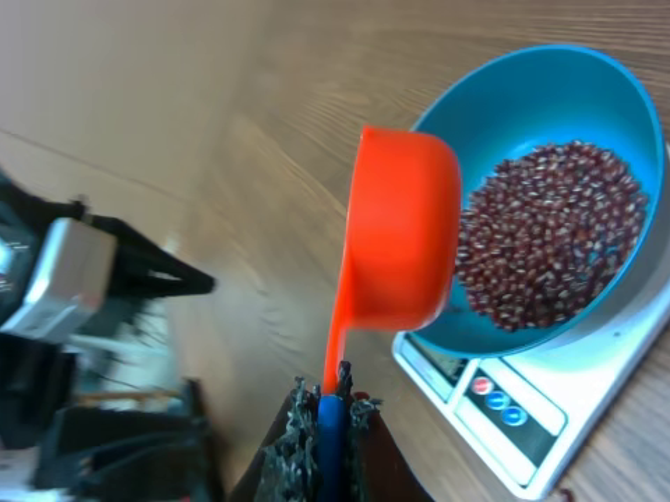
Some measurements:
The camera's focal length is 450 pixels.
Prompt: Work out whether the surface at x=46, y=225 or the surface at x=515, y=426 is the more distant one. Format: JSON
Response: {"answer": "surface at x=515, y=426"}

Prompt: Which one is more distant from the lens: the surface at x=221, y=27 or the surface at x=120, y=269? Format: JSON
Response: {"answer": "surface at x=221, y=27"}

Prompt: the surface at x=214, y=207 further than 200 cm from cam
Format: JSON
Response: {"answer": false}

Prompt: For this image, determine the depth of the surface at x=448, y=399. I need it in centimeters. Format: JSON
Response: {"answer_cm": 32.1}

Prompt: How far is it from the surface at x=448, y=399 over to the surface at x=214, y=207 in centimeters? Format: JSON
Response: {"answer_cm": 68.1}

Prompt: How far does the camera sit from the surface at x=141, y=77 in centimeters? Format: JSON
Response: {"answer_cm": 82.5}

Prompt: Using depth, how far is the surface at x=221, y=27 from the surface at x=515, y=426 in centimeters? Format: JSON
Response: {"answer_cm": 84.7}

